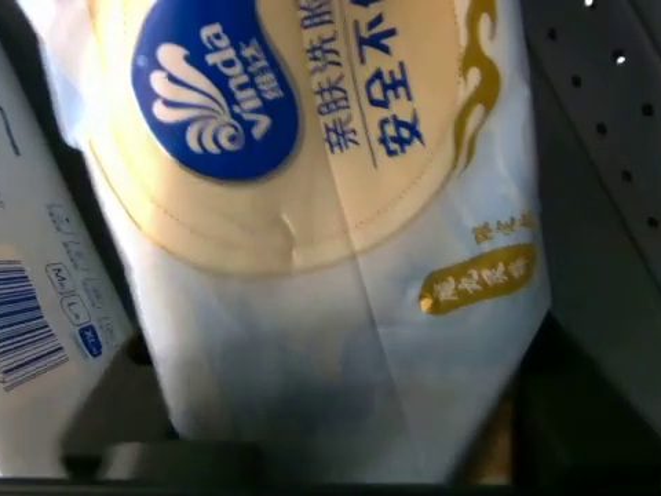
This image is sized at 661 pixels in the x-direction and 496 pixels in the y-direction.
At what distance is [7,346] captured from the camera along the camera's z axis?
3.63 inches

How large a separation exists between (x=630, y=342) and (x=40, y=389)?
0.251m

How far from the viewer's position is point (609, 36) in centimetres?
19.1

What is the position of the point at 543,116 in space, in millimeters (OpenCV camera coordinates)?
(103, -64, 226)

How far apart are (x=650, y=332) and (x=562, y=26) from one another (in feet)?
0.500

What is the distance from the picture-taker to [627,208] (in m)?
0.224

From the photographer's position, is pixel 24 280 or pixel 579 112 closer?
pixel 24 280

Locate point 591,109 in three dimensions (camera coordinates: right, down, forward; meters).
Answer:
(0.119, -0.063, 0.214)

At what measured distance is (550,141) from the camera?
0.740ft

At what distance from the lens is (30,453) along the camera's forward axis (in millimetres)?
88

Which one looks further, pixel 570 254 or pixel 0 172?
pixel 570 254

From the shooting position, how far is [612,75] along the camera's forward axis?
19.9cm

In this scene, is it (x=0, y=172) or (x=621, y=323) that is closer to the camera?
(x=0, y=172)

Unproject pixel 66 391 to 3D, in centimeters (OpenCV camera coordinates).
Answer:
(-6.4, 3.5, 10.5)

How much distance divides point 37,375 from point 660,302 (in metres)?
0.265

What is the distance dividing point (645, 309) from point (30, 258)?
263 millimetres

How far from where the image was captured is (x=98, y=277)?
14.7 cm

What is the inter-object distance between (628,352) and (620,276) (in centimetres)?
3.7

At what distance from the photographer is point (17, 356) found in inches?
3.69

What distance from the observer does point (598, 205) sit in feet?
0.749

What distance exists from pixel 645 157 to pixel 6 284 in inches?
9.55
